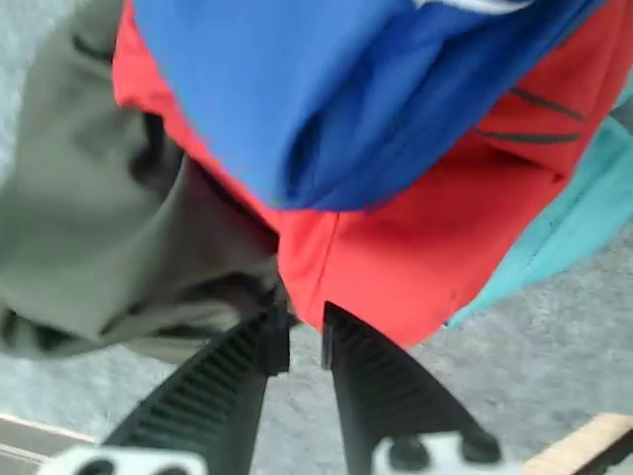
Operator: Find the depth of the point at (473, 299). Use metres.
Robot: 0.176
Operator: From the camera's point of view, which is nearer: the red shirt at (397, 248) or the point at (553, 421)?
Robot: red shirt at (397, 248)
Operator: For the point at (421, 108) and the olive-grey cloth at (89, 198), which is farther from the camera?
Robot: olive-grey cloth at (89, 198)
